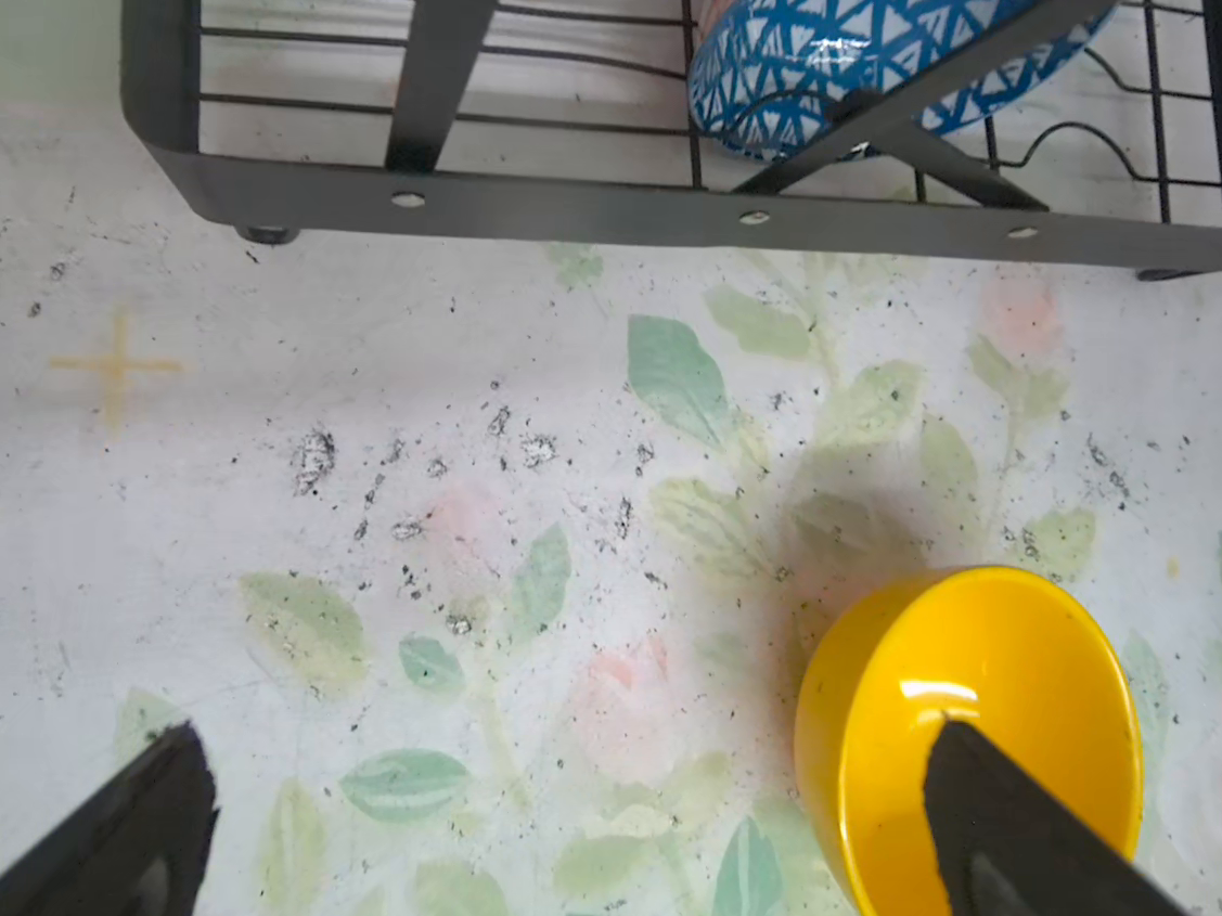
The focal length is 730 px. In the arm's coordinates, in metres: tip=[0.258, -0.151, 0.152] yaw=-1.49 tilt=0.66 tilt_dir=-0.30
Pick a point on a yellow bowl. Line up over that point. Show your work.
Yellow bowl: at (1011, 663)
Going straight down, the gripper lands at: (442, 599)
Gap right in the image ≈ 0.188 m
Gap up in the image ≈ -0.024 m
Image right, in the arm's axes = (cos(yaw), sin(yaw)) = (cos(-1.49), sin(-1.49)) = (0.081, -0.997)
Image up, in the arm's axes = (-sin(yaw), cos(yaw)) = (0.997, 0.081)
Move = gap right × image right + gap up × image up = 0.188 × (0.081, -0.997) + (-0.024) × (0.997, 0.081) = (-0.009, -0.189) m
New position = tip + move = (0.258, -0.151) + (-0.009, -0.189) = (0.249, -0.340) m
Length of the move = √((-0.009)² + (-0.189)²) = 0.189 m
Lined up before the move (within 0.02 m)? 0.189 ≥ 0.02, so no
